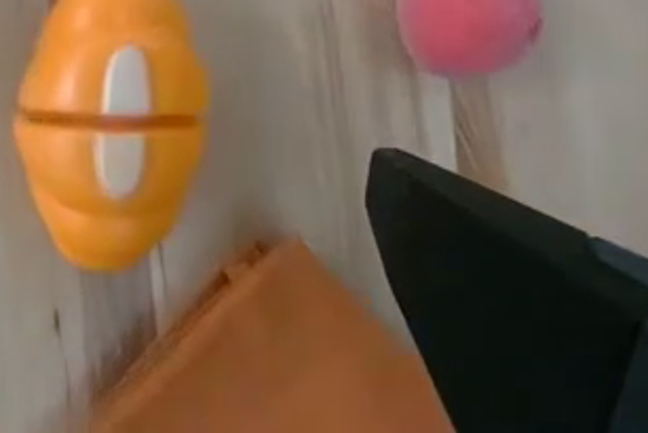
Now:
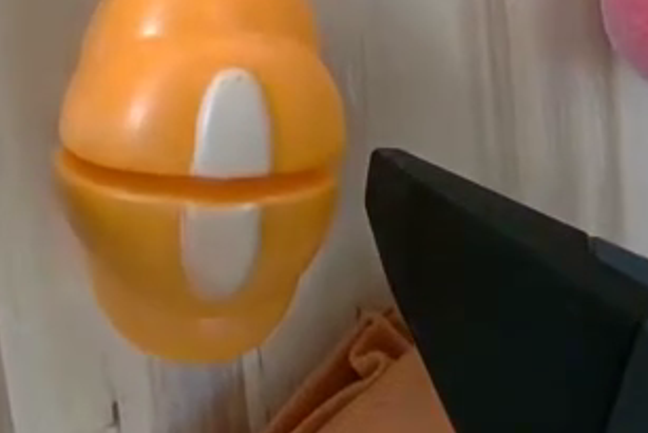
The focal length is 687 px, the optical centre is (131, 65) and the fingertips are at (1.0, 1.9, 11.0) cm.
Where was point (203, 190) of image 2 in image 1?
[108, 125]
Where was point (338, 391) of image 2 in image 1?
[215, 293]
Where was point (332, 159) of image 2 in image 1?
[200, 111]
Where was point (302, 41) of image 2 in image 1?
[176, 30]
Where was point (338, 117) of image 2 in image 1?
[204, 82]
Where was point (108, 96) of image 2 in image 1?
[48, 69]
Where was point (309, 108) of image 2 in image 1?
[177, 68]
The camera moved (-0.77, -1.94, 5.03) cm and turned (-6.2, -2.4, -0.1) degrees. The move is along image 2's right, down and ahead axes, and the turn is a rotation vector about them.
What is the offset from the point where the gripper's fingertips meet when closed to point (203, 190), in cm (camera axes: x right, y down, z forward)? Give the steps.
Match in image 1: (108, 125)
Lens distortion: small
With the camera's turn undone = (108, 125) rotated by (6.2, 2.4, 0.1) degrees = (137, 50)
Disparity in y = 50 - 190 = -140 px
Pixels from centre = 50 - 65 = -15 px
Depth = (focal length * move down - pixels from centre * move ahead) / disparity = (687 * (-1.94) - (-15) * 5.03) / (-140) = (-1332.78 - (-75.45)) / (-140) = -1257.33 / (-140) = 9.0 cm
Right of the camera = (x - centre x) * depth / focal length = (203 - 131) * 9.0 / 687 = 0.9 cm
Down from the camera = (y - centre y) * depth / focal length = (190 - 65) * 9.0 / 687 = 1.6 cm
From the fingertips = (right, down, depth) - fingertips = (0.9, 1.6, 9.0) - (1.0, 1.9, 11.0) = (-0.1, -0.3, -2.0) cm
Would closing now pinch that exact spot? yes
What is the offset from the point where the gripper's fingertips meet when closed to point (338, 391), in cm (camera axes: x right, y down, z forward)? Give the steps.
Match in image 1: (215, 293)
Lens distortion: small
With the camera's turn undone = (215, 293) rotated by (6.2, 2.4, 0.1) degrees = (241, 214)
Disparity in y = 214 - 391 = -177 px
Pixels from centre = 214 - 65 = 149 px
Depth = (focal length * move down - pixels from centre * move ahead) / disparity = (687 * (-1.94) - 149 * 5.03) / (-177) = (-1332.78 - 749.47) / (-177) = -2082.25 / (-177) = 11.8 cm
Right of the camera = (x - centre x) * depth / focal length = (338 - 131) * 11.8 / 687 = 3.6 cm
Down from the camera = (y - centre y) * depth / focal length = (391 - 65) * 11.8 / 687 = 5.6 cm
From the fingertips = (right, down, depth) - fingertips = (3.6, 5.6, 11.8) - (1.0, 1.9, 11.0) = (2.6, 3.7, 0.8) cm
Would closing now pinch that exact spot? no
